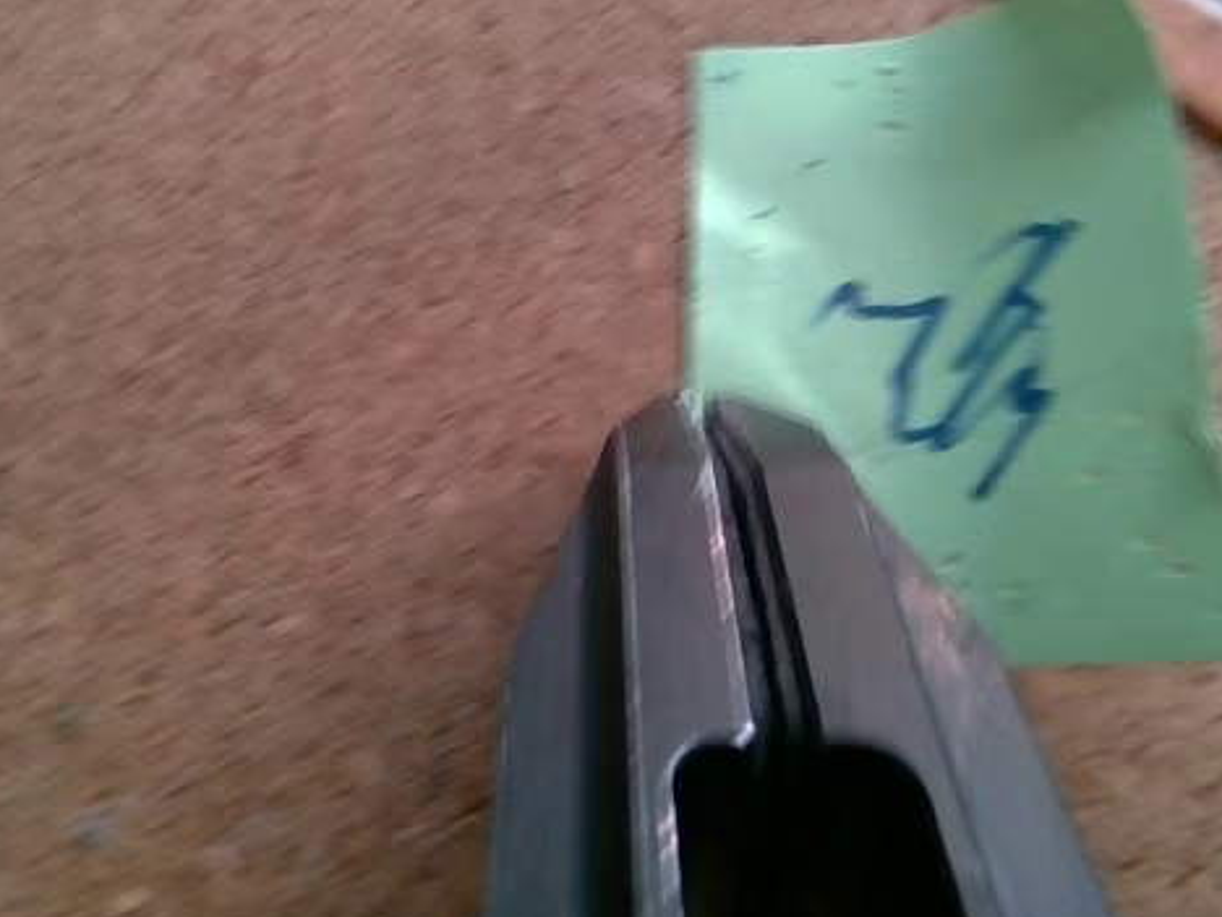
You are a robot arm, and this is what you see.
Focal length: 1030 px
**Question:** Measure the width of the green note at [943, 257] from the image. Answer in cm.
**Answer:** Approximately 5.6 cm

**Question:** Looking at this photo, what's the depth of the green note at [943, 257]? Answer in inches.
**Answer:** Approximately 4.4 in

